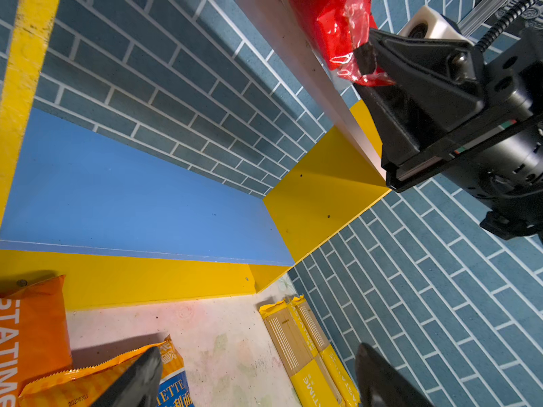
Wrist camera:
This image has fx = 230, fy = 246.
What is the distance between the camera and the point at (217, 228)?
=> Looks like 41.0 cm.
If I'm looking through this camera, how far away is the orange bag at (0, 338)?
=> Maybe 18.6 cm.
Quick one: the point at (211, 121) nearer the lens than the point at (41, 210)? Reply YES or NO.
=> NO
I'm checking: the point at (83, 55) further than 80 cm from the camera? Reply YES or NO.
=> NO
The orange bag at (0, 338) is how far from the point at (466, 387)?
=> My estimate is 83.7 cm.
